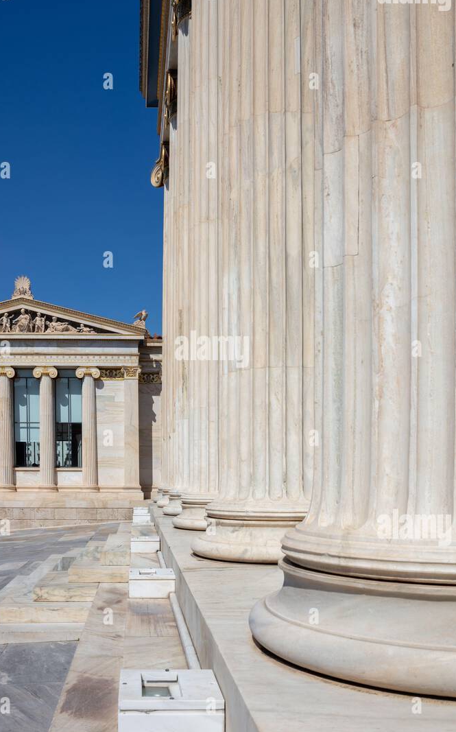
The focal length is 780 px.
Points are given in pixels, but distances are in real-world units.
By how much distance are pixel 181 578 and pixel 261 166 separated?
754 cm

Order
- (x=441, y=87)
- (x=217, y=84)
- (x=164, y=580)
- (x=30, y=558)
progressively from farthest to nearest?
(x=30, y=558) > (x=217, y=84) > (x=164, y=580) > (x=441, y=87)

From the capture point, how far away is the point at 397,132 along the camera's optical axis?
709 cm

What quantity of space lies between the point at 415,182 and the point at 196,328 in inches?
628

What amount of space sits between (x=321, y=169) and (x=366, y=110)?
93 cm

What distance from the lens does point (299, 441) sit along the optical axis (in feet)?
43.1

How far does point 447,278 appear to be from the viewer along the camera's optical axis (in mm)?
6815

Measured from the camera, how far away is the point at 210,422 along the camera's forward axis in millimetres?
21141

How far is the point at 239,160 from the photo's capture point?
566 inches

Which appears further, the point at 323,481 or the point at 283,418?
the point at 283,418

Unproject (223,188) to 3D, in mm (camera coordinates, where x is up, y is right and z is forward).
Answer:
(3511, -97, 15512)

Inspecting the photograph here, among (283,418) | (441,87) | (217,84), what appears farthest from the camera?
(217,84)

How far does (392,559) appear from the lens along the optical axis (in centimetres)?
659

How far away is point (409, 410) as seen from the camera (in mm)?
6903

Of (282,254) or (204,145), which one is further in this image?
(204,145)

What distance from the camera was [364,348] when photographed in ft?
23.8

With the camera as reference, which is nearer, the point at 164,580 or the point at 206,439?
the point at 164,580

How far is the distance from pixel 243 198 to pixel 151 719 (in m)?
9.37

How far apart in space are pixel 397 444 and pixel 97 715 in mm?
5877

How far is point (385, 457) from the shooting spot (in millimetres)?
6984

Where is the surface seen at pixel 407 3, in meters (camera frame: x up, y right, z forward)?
(3.23, 1.60, 7.05)

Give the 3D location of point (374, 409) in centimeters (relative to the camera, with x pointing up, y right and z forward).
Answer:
(-39, 133, 710)

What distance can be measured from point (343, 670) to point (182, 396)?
22.1m
